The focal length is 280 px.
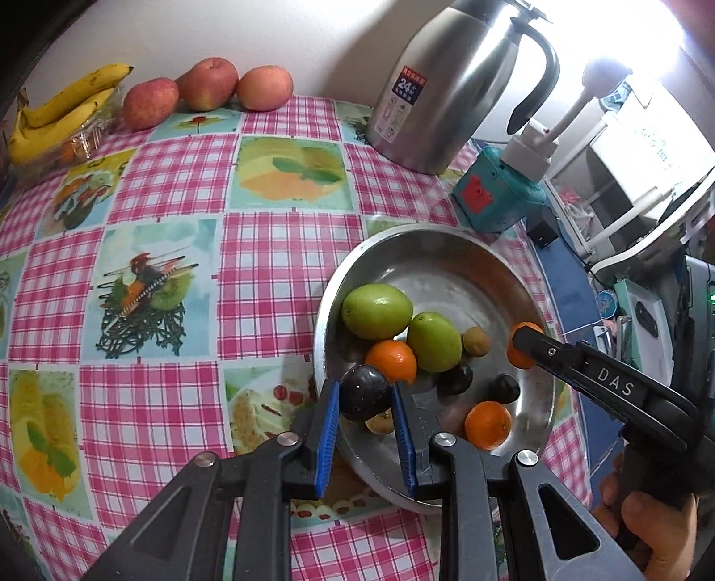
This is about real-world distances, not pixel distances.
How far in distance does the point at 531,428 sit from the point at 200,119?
19.58 inches

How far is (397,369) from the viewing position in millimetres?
167

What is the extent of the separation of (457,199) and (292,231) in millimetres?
211

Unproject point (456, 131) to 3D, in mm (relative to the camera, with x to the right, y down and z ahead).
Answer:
(108, -211, 252)

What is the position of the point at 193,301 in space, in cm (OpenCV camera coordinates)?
(-12.0, -1.0, 16.9)

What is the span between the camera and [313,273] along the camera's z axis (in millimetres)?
207

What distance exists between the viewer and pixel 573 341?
11.87 inches

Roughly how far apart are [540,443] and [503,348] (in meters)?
0.102

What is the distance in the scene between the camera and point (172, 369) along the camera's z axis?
0.486 ft

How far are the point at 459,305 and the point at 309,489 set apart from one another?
0.217 m

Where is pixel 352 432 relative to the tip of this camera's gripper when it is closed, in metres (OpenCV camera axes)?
(-0.006, 0.036, 0.026)

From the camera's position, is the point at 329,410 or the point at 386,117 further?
the point at 386,117

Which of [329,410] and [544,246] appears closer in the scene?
[329,410]

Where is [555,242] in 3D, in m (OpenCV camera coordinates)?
(0.335, -0.126, 0.380)

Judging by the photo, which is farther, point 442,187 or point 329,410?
point 442,187

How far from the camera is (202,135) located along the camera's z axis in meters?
0.220

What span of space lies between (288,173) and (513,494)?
0.928ft

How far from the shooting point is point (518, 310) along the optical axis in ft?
0.811

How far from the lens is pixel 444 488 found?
0.064 meters

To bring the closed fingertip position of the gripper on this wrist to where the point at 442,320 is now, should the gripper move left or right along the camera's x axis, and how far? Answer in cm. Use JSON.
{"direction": "right", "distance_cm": 5.4}

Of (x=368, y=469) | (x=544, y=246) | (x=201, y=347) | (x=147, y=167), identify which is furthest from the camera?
(x=544, y=246)

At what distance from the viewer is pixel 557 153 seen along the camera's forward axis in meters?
0.434

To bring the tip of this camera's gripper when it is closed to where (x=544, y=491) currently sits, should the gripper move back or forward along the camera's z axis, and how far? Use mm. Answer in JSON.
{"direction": "back", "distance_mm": 77}

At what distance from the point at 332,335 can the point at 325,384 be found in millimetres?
58

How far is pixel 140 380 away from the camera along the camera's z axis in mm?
137

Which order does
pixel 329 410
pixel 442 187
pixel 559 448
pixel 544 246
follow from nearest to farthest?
pixel 329 410
pixel 559 448
pixel 442 187
pixel 544 246

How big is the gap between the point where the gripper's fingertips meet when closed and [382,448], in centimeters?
7.3
